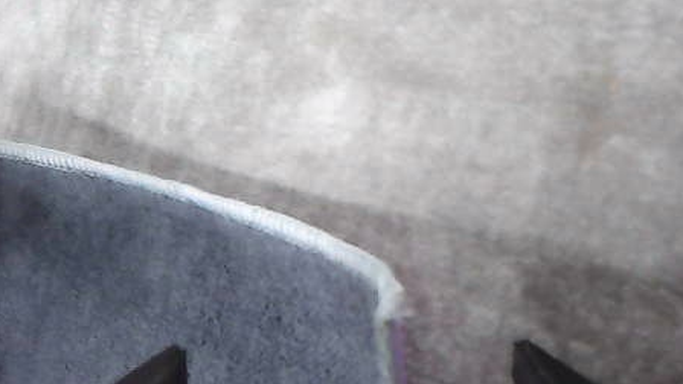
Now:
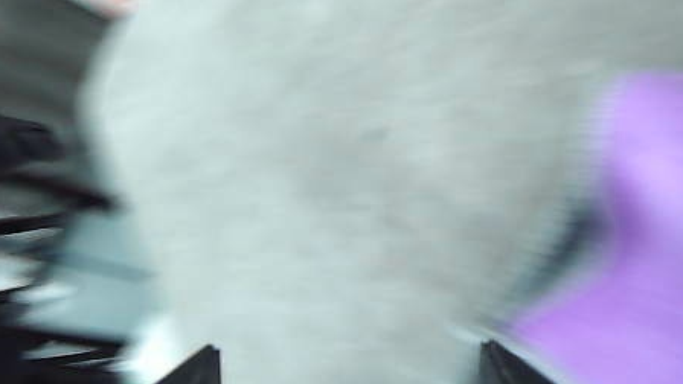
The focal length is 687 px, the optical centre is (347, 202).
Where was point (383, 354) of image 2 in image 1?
out of view
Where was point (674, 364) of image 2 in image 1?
out of view
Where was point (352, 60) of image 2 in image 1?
out of view
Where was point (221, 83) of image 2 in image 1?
out of view
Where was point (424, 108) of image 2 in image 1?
out of view
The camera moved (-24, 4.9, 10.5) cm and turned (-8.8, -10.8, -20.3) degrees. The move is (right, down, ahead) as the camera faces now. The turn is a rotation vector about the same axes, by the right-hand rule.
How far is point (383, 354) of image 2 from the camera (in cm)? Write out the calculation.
In image 1: out of view, so can't triangulate
Depth ≈ 30.3 cm
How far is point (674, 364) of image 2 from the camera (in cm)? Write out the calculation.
In image 1: out of view, so can't triangulate
Depth ≈ 19.9 cm
